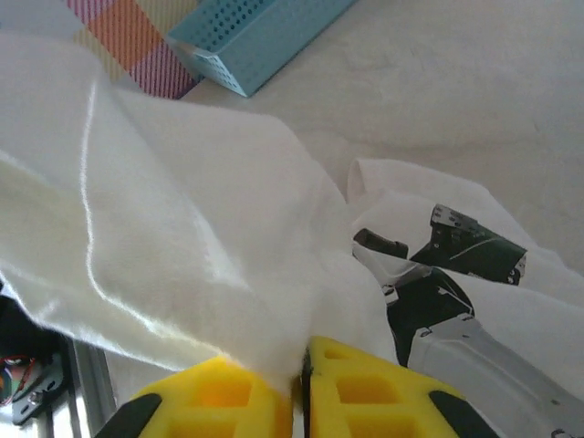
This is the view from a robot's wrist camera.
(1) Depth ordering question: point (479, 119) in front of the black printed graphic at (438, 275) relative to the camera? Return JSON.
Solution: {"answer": false}
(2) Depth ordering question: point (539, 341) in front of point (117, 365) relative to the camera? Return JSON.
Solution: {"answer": true}
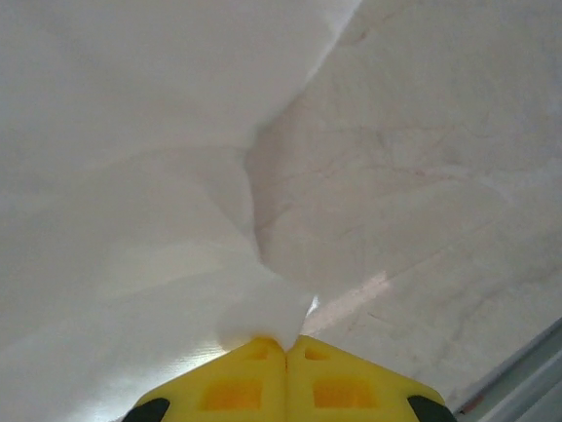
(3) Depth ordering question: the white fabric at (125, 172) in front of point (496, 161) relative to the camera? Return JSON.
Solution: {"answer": true}
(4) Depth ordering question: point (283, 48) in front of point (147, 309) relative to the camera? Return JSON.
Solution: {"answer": false}
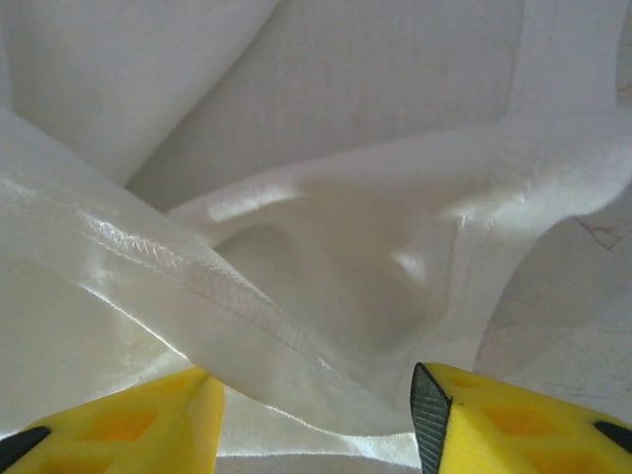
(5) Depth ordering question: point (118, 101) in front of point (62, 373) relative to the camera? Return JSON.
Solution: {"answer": true}
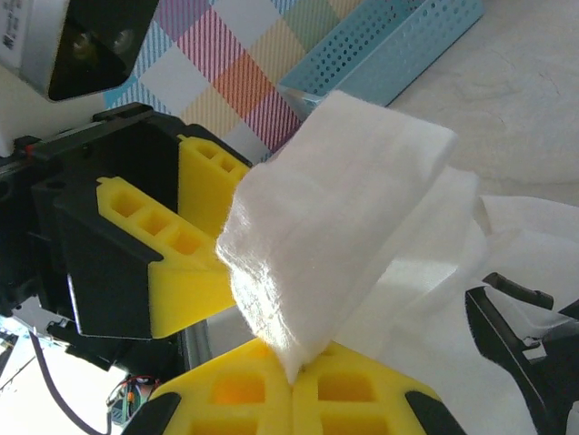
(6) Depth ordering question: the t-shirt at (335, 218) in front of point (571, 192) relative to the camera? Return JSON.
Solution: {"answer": true}
